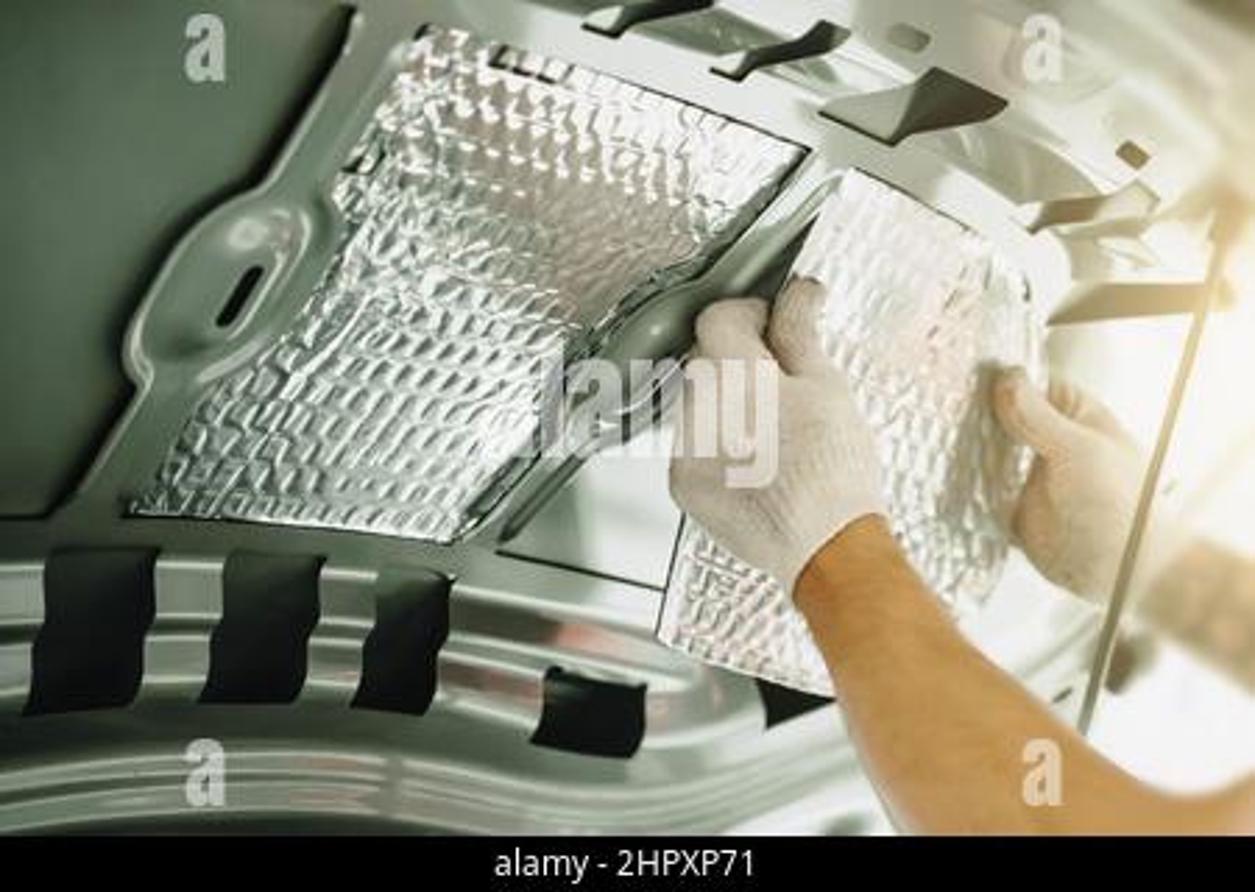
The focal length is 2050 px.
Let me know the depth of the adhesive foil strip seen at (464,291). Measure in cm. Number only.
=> 92.1
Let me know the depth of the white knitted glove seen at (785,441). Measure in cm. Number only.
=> 98.6
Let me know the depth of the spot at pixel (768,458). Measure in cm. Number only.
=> 99.8
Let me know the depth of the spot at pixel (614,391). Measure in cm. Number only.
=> 98.2
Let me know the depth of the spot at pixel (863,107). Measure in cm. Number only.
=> 86.5
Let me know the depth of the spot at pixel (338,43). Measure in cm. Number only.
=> 79.6
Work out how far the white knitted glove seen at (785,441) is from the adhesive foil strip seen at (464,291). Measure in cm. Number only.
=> 17.7
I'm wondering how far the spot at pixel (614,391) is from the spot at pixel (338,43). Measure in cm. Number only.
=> 25.1
